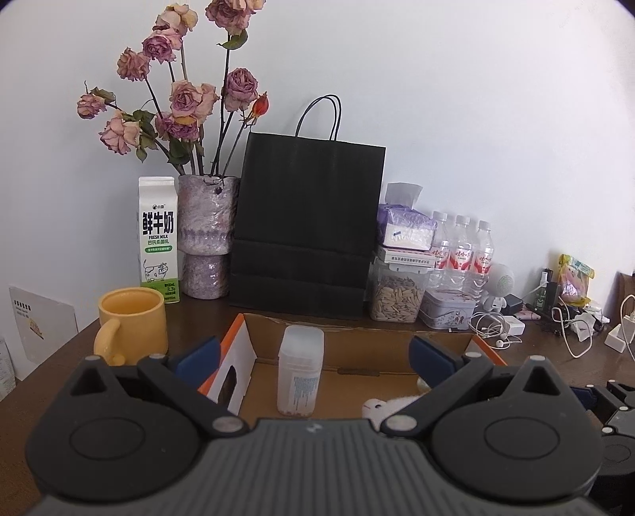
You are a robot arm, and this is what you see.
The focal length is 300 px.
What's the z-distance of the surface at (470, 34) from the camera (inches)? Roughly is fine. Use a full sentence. From the viewpoint of this photo, the surface at (470, 34) is 20 inches away.
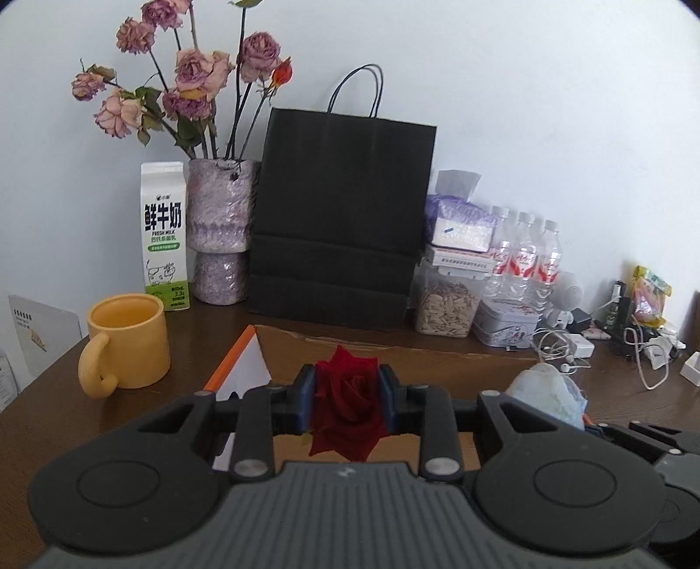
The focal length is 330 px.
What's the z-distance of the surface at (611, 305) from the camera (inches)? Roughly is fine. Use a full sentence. From the viewpoint of this photo, the surface at (611, 305) is 24 inches away.
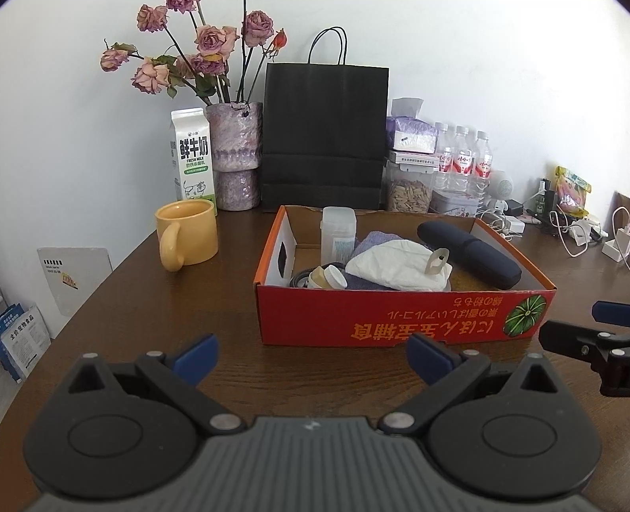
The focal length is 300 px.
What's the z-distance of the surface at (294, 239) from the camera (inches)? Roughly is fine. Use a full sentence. From the viewpoint of this photo, the surface at (294, 239) is 19 inches away.
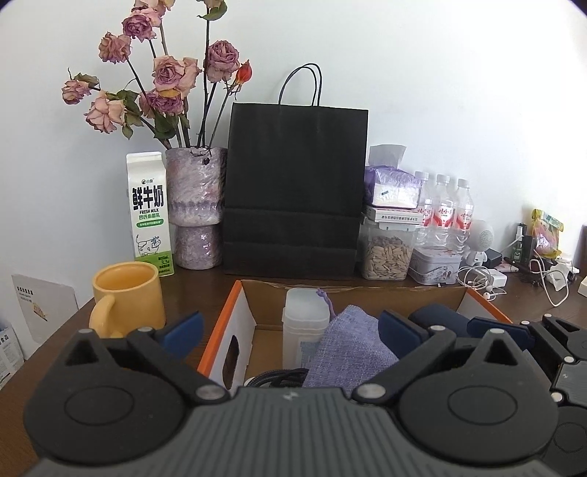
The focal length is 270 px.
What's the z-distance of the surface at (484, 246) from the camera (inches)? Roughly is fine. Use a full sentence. From the viewpoint of this photo, the surface at (484, 246) is 23 inches away.
